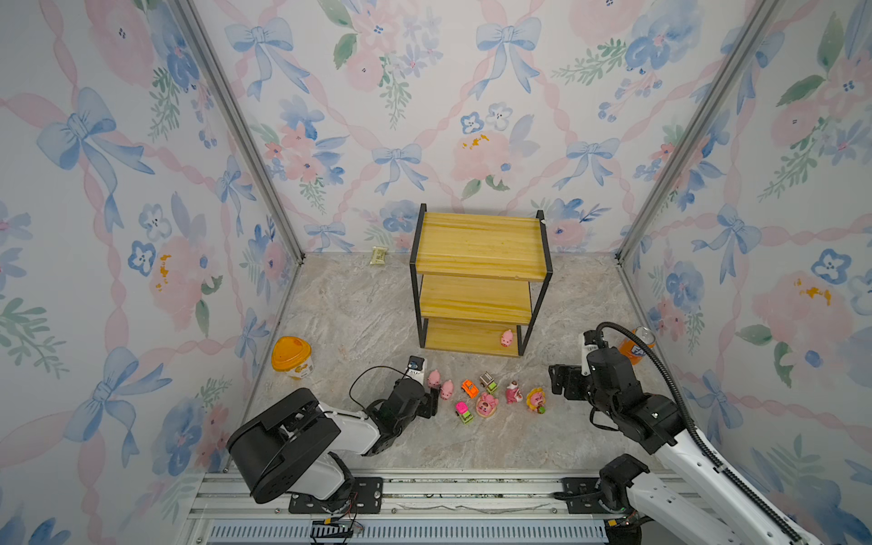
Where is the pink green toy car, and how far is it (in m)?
(462, 407), 0.855 m
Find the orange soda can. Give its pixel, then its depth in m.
(631, 348), 0.899 m
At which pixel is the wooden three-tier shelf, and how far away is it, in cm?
(479, 284), 91.8 cm
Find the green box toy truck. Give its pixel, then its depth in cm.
(486, 379), 89.4 cm
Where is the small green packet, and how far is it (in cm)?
(378, 257), 119.9 cm
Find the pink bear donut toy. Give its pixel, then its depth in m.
(486, 407), 0.847 m
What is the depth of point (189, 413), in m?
0.727
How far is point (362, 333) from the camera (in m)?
1.023
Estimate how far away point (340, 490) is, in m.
0.653
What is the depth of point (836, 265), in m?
0.578
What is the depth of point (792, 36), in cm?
67.6
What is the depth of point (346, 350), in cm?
98.6
